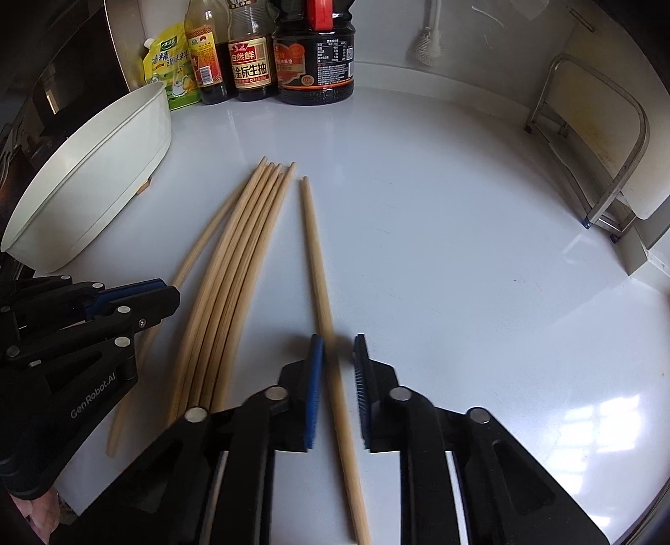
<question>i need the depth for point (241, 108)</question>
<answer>10.7 inches</answer>
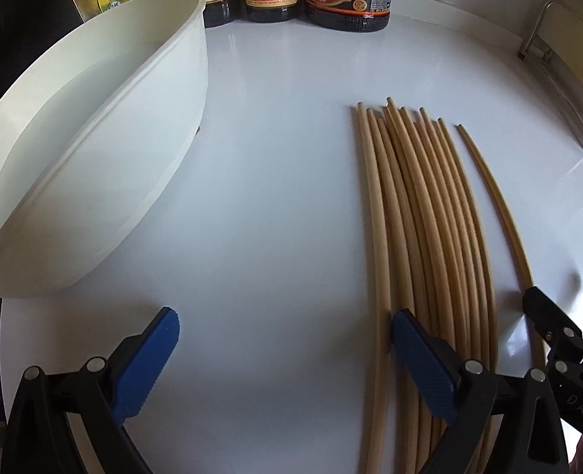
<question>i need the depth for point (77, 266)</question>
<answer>4.0 inches</answer>
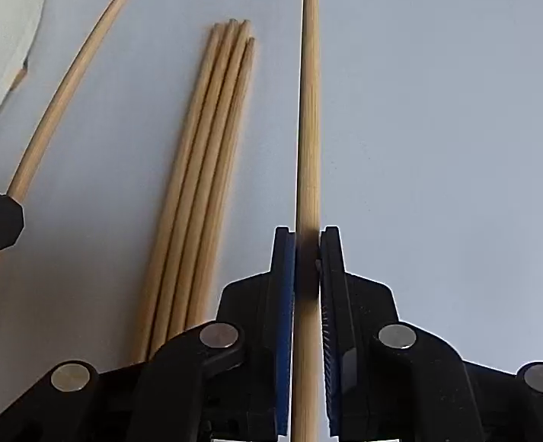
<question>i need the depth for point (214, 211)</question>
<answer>7.6 inches</answer>
